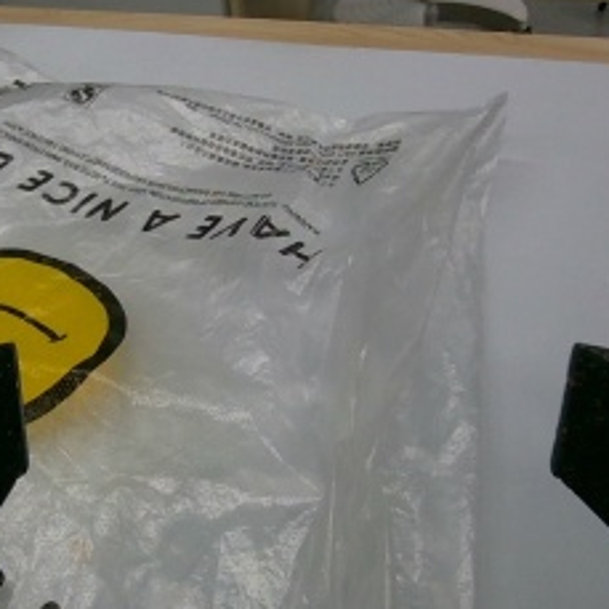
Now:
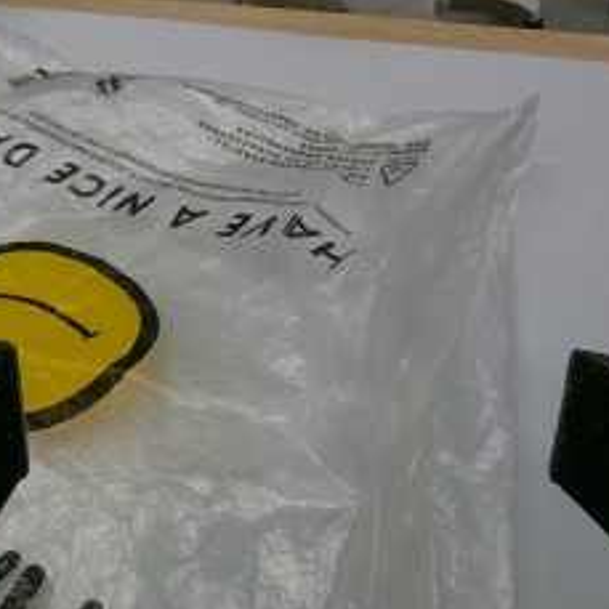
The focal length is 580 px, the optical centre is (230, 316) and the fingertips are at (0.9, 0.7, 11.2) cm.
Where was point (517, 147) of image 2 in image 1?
[485, 144]
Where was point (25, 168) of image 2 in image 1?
out of view
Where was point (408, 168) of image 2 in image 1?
[378, 168]
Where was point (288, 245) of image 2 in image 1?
[256, 246]
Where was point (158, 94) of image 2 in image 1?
[132, 102]
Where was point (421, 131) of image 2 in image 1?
[392, 131]
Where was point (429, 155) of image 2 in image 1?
[399, 154]
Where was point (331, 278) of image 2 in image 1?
[298, 277]
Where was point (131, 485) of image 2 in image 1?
[93, 485]
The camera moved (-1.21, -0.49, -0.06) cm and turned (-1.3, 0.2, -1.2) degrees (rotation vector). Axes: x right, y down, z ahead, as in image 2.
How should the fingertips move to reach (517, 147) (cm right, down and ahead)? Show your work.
Same point in image 1: (485, 144)
Lens distortion: small
With the camera's turn undone = (485, 144) rotated by (1.3, -0.2, 1.2) degrees = (488, 135)
Shift in x = 488 - 517 = -29 px
Pixels from centre = 488 - 230 = 258 px
Depth = (focal length · move right - pixels from centre · move ahead) / shift = (580 · (-1.21) - 258 · (-0.06)) / (-29) = (-701.8 - (-15.48)) / (-29) = -686.32 / (-29) = 23.7 cm
Right of the camera = (x - centre x) · depth / focal length = (517 - 230) · 23.7 / 580 = 11.7 cm
Down from the camera = (y - centre y) · depth / focal length = (147 - 316) · 23.7 / 580 = -6.9 cm
Offset = (right, down, depth) - fingertips = (11.7, -6.9, 23.7) - (0.9, 0.7, 11.2) = (10.8, -7.6, 12.5) cm
Between the fingers? no
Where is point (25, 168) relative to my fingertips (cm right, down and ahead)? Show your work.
Same point in image 1: out of view, so can't triangulate
Depth by eye ≈ 26.6 cm
Right of the camera = (x - centre x) · depth / focal length = (25 - 230) · 26.6 / 580 = -9.4 cm
Down from the camera = (y - centre y) · depth / focal length = (168 - 316) · 26.6 / 580 = -6.8 cm
Offset = (right, down, depth) - fingertips = (-9.4, -6.8, 26.6) - (0.9, 0.7, 11.2) = (-10.3, -7.5, 15.4) cm
Between the fingers? no
